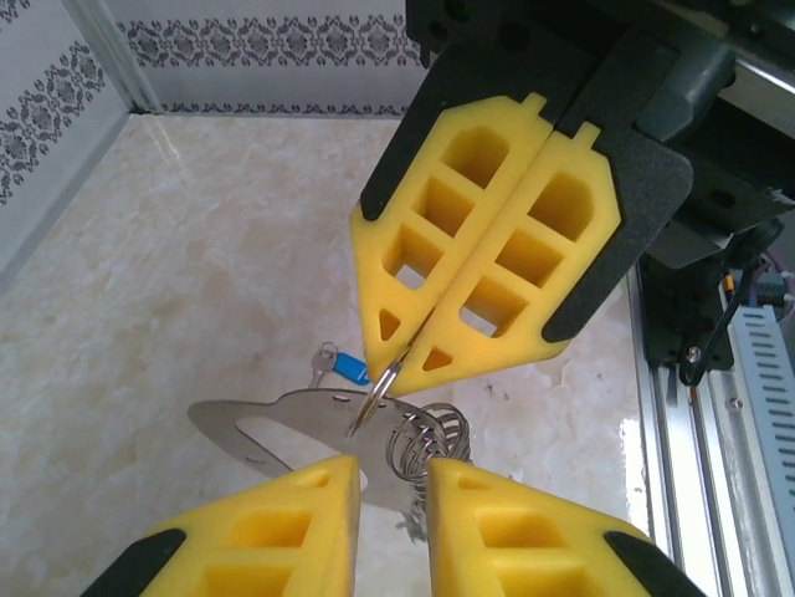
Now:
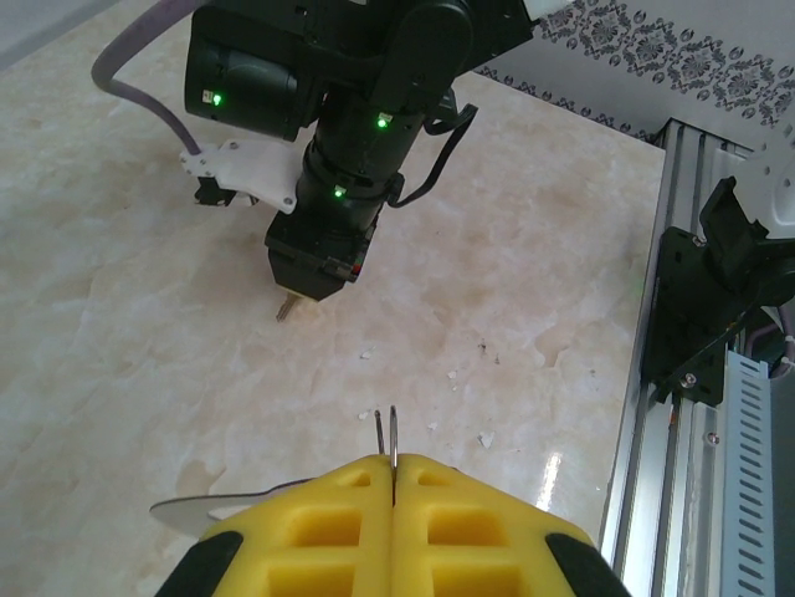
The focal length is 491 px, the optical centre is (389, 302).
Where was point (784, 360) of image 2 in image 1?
[787, 297]
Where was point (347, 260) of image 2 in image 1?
moved
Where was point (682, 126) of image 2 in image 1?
hidden
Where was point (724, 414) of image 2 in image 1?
[741, 375]
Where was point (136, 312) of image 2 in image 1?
[178, 462]
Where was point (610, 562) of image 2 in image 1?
[669, 559]
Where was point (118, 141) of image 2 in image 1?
[120, 309]
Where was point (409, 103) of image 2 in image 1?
moved
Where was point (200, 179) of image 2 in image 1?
moved
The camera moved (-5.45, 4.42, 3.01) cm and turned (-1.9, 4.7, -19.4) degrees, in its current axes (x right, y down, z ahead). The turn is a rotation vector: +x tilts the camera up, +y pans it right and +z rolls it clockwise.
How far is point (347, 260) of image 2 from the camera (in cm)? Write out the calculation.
Same point in image 1: it moved, so can't triangulate
Estimated depth ≈ 32.7 cm
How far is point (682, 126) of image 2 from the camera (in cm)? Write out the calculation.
Same point in image 1: hidden, so can't triangulate
Estimated depth ≈ 64.9 cm
